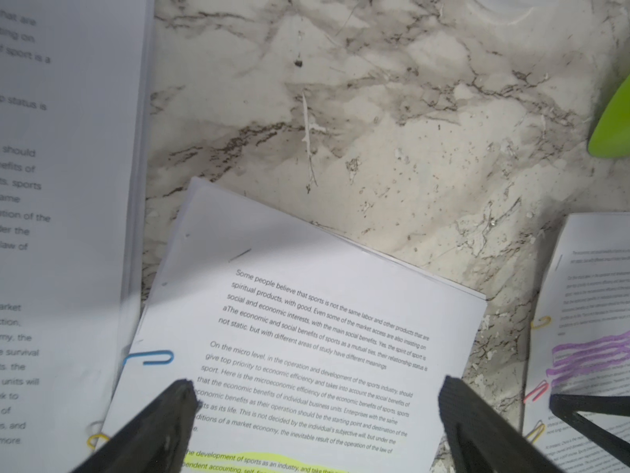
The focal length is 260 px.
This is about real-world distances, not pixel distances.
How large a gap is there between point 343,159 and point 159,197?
0.326ft

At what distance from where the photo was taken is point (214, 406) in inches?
5.63

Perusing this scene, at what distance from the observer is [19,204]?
112mm

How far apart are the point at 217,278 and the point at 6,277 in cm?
8.7

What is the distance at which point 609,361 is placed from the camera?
246 millimetres

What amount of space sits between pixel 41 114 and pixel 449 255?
0.228 metres

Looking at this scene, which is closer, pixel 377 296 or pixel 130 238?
pixel 130 238

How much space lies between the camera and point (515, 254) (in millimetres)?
201

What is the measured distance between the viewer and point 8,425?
0.116 metres

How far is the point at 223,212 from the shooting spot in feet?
0.450

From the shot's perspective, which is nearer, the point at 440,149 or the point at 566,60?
the point at 440,149

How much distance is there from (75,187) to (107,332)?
2.56 inches

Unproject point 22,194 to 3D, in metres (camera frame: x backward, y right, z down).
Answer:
(-0.112, -0.126, -0.017)

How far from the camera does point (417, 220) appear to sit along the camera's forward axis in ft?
0.568

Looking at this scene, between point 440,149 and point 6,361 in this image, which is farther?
point 440,149

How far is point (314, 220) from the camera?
6.02 inches

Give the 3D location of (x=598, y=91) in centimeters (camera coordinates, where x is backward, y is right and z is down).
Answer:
(-21.4, 22.2, -10.6)
